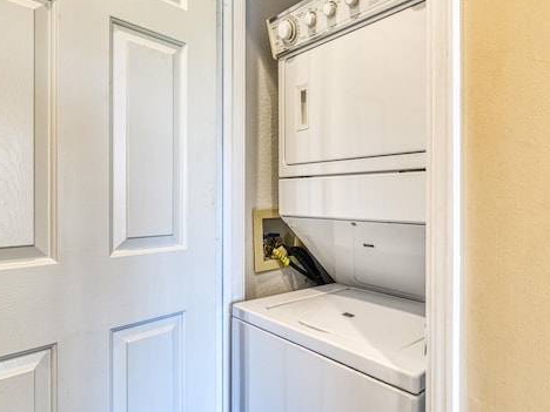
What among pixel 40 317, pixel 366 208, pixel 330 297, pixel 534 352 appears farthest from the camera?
pixel 330 297

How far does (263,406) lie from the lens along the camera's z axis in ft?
3.74

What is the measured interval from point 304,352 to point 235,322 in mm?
348

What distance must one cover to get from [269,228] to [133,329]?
24.5 inches

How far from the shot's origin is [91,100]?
0.97 meters

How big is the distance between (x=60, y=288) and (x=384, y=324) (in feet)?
2.74

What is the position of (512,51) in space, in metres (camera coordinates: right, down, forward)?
(0.39, -0.25, 0.58)

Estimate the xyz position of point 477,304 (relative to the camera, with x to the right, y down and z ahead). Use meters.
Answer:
(0.35, 0.17, 0.63)

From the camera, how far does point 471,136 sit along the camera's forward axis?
0.63 m

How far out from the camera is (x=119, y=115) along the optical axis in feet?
3.34

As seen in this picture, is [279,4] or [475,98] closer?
[475,98]

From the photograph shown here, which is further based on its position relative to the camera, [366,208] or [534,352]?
[366,208]

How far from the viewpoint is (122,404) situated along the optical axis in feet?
3.38

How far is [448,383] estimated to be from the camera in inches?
25.4

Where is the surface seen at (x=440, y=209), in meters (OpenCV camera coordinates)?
(0.30, 0.01, 0.65)

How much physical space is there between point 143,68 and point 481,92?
2.81 feet

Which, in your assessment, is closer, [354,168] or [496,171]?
[496,171]

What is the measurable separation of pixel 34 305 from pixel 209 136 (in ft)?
2.09

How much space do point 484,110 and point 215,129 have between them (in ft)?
2.71

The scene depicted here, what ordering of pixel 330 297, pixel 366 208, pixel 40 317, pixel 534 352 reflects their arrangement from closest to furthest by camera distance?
pixel 534 352
pixel 40 317
pixel 366 208
pixel 330 297

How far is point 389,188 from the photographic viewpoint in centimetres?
103

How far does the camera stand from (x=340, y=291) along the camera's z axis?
1436 millimetres

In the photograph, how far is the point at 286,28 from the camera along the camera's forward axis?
4.24 feet
